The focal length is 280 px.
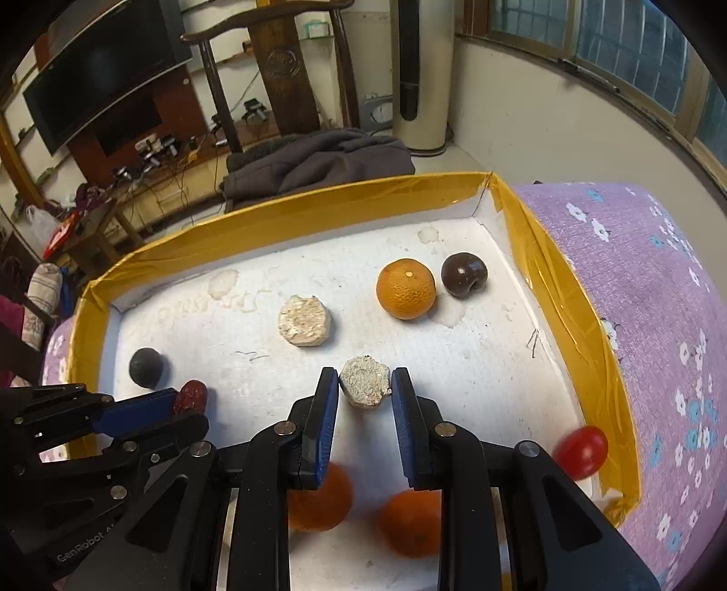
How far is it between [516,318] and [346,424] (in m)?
0.12

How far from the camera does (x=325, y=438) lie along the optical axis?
8.1 centimetres

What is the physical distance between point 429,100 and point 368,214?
1628mm

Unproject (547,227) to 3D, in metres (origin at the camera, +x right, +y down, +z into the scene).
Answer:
(0.159, -0.065, 0.195)

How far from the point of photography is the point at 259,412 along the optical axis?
13.4 cm

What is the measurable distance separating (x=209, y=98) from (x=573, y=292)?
1.99 metres

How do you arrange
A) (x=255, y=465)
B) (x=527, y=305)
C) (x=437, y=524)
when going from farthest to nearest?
(x=527, y=305), (x=437, y=524), (x=255, y=465)

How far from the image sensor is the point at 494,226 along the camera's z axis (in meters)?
0.17

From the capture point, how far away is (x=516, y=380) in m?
0.13

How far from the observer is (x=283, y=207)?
155 mm

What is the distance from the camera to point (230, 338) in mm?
155

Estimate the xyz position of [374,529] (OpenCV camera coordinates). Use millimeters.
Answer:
(6, 110, 103)

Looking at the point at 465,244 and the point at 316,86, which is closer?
the point at 465,244

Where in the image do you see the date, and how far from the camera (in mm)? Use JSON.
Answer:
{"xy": [190, 396], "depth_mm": 123}

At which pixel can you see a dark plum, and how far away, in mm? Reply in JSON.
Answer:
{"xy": [463, 275], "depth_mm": 149}

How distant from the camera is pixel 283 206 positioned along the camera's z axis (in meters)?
0.15

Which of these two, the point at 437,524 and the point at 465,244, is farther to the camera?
the point at 465,244

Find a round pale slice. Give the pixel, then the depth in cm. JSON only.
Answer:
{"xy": [305, 320], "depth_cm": 14.3}

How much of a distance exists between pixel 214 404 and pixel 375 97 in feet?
6.51

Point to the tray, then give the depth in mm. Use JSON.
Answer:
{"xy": [291, 218], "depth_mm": 163}

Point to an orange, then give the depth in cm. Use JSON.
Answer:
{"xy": [405, 288], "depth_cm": 13.8}

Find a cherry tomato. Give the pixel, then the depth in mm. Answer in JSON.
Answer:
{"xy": [580, 450], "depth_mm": 92}

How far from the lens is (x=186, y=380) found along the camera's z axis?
0.14 meters
